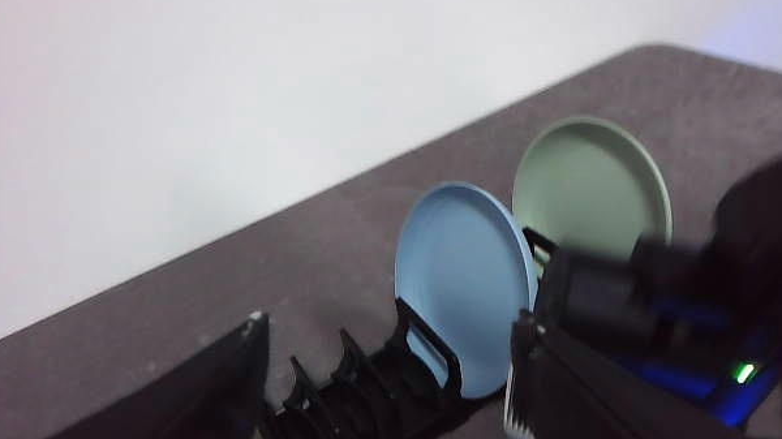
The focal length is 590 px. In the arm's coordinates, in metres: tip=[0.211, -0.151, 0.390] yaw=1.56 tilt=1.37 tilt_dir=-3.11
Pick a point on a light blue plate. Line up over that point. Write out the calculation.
Light blue plate: pixel (467, 283)
Going straight down, the gripper lands: below the picture
Error right in the picture ≈ 0.020 m
Error up in the picture ≈ 0.341 m
Picture right, in the arm's axes = (cos(yaw), sin(yaw)) = (cos(1.56), sin(1.56)) = (0.011, 1.000)
Picture up, in the arm's axes = (-sin(yaw), cos(yaw)) = (-1.000, 0.011)
Move = error right × picture right + error up × picture up = 0.020 × (0.011, 1.000) + 0.341 × (-1.000, 0.011) = (-0.341, 0.024) m
New position = tip + move = (0.211, -0.151) + (-0.341, 0.024) = (-0.130, -0.127) m
Distance to move = √((-0.341)² + 0.024²) = 0.342 m
Lined up to begin with (within 0.02 m)? 0.342 ≥ 0.02, so no
